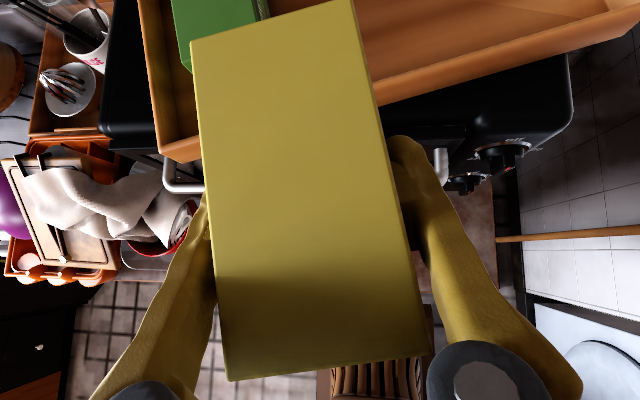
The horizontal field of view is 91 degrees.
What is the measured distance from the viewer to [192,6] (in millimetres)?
227

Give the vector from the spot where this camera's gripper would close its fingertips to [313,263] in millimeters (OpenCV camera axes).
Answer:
(0, 24, -46)

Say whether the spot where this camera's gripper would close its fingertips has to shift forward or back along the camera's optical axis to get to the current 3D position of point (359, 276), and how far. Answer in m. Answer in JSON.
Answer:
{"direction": "back", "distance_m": 0.049}

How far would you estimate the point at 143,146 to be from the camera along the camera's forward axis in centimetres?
31.9

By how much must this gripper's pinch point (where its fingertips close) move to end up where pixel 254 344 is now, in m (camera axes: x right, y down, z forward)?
(-0.016, 0.046, -0.048)

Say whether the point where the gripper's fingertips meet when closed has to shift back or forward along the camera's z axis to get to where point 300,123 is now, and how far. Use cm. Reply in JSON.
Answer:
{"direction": "back", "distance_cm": 3.9}

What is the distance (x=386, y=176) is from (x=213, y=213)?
0.05 m

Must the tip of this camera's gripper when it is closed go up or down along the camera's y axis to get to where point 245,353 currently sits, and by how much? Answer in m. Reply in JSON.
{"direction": "down", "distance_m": 0.049}

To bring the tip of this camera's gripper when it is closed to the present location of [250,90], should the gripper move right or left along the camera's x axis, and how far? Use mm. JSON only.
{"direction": "left", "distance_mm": 20}

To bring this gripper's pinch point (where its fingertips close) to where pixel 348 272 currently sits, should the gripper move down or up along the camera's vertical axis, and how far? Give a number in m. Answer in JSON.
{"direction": "down", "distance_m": 0.026}

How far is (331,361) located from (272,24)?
0.343 ft

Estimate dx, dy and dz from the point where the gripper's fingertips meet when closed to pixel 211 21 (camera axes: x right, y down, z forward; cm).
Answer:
(-7.4, -12.0, 8.7)

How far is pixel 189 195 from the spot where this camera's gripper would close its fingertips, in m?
0.44

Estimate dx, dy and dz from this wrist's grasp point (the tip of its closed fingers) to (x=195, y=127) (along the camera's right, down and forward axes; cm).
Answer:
(-11.2, -6.1, 15.6)

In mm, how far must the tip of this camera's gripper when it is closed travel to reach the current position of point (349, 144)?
45

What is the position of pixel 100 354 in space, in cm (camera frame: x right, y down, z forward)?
(-109.5, 77.1, 158.0)

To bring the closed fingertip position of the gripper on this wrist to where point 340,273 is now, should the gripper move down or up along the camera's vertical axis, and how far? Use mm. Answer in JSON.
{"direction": "down", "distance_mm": 26}

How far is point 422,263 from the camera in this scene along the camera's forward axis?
53.7 cm

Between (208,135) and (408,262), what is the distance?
0.07 meters

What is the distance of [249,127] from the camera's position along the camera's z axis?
99 mm
